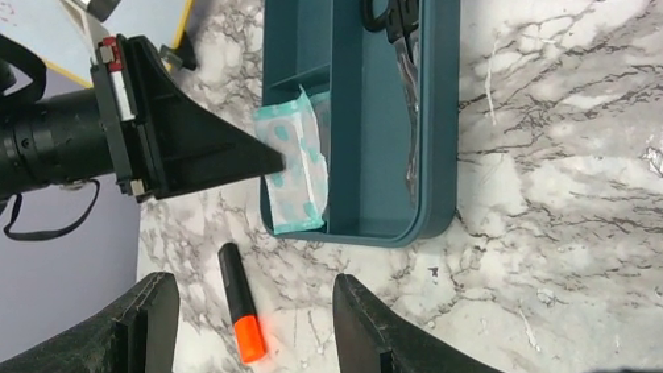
With 51 centimetres more along my pointing direction, would I still be short of the divided teal tray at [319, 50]? Answer: No
Camera distance of the orange-tipped marker at [240, 302] in centimetres? Answer: 43.4 centimetres
Relative to the hand, does the divided teal tray fall on the left or right? Answer: Right
In image terms, is the orange-tipped marker at [240, 302] left of the end effector? Answer: Yes
